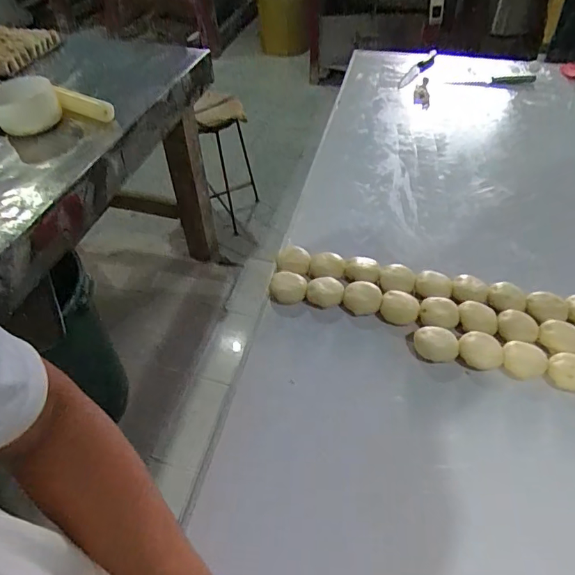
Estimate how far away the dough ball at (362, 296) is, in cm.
79.0
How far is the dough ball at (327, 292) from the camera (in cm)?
80.0
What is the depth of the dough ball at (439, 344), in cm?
72.5
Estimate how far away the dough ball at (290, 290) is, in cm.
80.6
